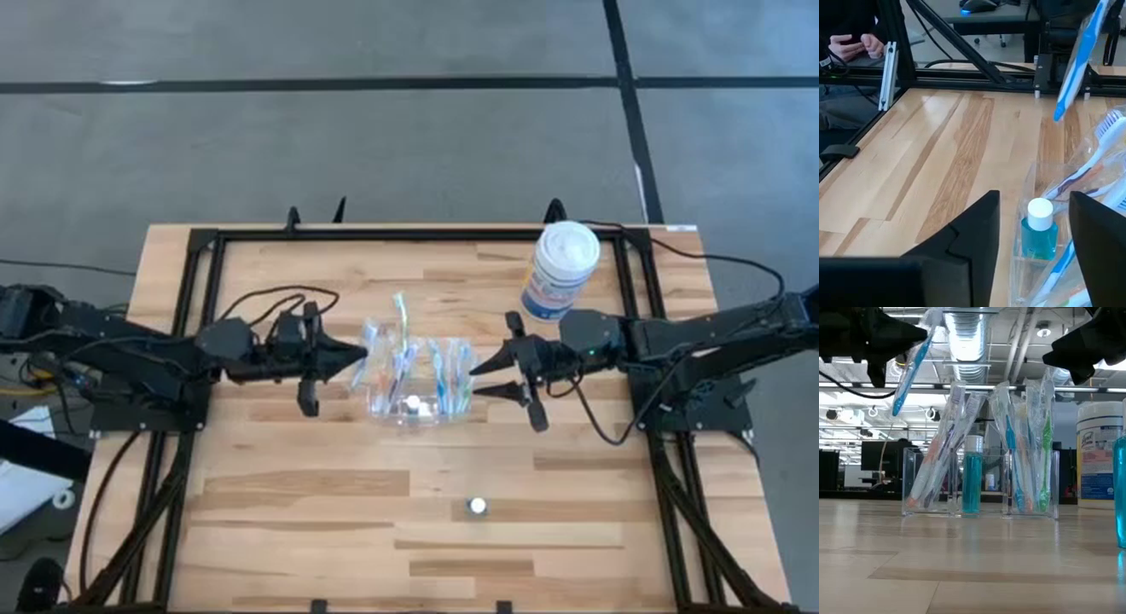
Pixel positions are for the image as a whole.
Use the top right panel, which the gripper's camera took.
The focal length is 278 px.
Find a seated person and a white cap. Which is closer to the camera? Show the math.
Seated person: pixel (831, 113), depth ≈ 104.0 cm
White cap: pixel (1040, 211), depth ≈ 24.1 cm
Compare the depths: 24.1 < 104.0
Closer to the camera: white cap
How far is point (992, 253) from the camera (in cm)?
8.7
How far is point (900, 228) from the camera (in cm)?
34.1
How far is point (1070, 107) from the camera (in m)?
0.561
